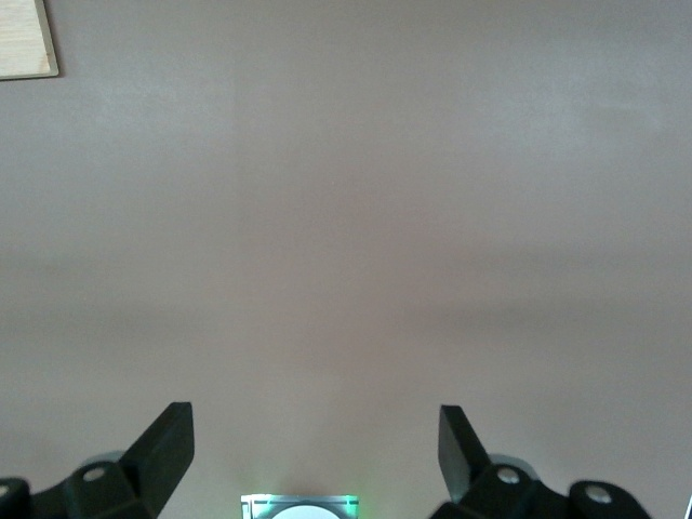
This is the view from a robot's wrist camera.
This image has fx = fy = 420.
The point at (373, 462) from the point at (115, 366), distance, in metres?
0.434
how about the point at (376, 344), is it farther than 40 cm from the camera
yes
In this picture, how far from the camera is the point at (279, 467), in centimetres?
68.2
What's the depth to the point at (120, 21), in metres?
0.518
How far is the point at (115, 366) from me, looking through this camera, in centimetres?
63.4
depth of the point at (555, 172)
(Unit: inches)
22.5
